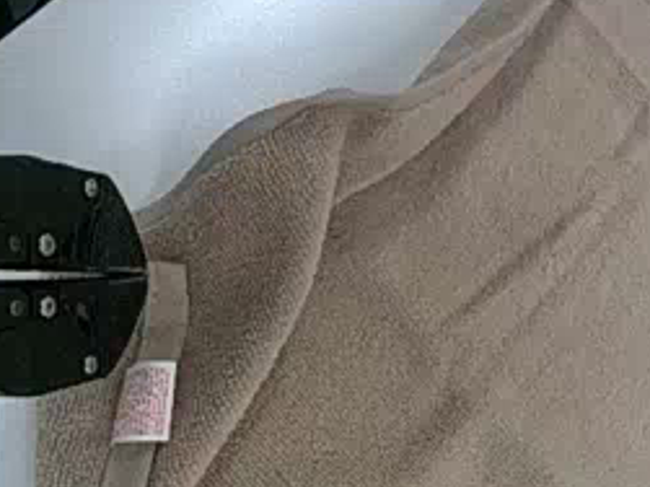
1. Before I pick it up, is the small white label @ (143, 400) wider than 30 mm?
nope
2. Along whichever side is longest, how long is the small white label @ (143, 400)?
27 mm, roughly.
